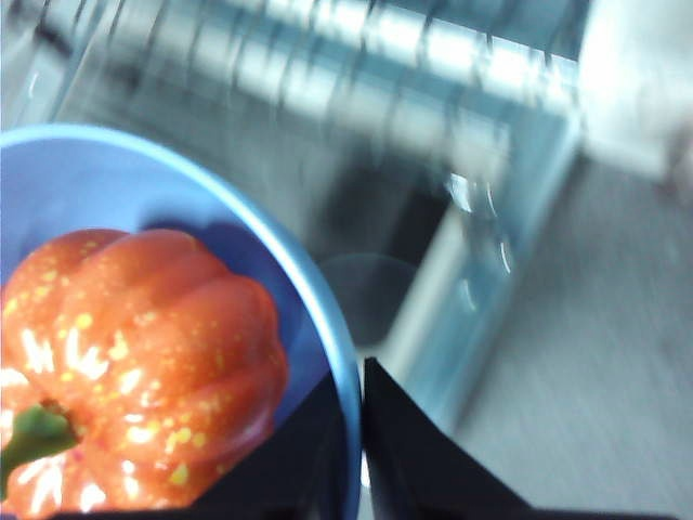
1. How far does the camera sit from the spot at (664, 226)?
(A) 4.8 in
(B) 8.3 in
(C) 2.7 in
B
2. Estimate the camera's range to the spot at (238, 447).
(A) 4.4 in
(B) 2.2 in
A
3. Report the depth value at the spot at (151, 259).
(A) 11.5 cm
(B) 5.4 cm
A
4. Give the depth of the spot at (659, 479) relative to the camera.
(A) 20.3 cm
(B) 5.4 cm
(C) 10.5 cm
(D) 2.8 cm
A
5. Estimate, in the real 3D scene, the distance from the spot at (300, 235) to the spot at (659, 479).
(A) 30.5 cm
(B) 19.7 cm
B
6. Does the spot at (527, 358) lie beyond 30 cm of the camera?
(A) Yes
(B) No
B
